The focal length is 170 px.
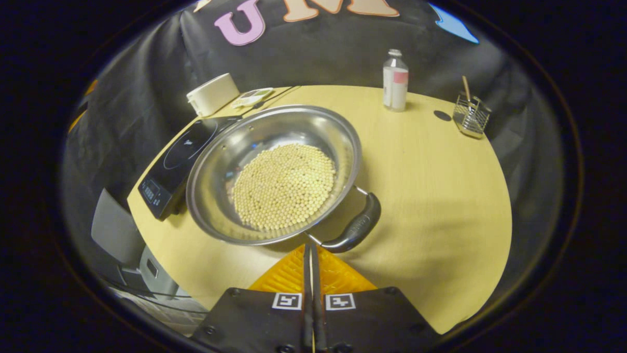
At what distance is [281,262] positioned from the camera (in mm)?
109

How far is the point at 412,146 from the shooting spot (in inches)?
11.33

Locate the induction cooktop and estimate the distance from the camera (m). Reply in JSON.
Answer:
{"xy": [179, 161], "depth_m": 0.310}

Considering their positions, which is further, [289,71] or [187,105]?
[187,105]

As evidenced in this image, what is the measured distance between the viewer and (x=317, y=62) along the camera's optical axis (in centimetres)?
45.8

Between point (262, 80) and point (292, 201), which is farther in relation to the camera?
point (262, 80)

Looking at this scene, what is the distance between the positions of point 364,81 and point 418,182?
45.7cm

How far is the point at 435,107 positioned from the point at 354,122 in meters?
0.298

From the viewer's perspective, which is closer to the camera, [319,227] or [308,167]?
[319,227]

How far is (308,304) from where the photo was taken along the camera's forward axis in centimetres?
6.3

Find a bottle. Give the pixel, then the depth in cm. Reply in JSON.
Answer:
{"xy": [395, 81], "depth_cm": 29.3}

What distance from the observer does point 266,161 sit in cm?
29.6

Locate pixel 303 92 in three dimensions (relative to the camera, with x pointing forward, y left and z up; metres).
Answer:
(0.528, 0.037, 0.343)

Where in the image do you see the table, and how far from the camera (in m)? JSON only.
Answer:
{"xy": [435, 197], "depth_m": 0.214}

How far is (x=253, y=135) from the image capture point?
0.304 metres

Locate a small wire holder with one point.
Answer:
[471, 114]

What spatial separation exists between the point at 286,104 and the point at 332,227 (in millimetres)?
453

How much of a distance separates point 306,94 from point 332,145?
373 millimetres

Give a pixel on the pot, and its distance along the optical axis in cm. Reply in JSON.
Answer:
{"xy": [278, 171], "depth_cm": 27.8}

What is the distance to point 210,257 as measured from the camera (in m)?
0.207

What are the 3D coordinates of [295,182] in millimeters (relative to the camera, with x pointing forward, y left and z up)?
(258, 28, -11)

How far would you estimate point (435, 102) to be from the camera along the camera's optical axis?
15.14 inches
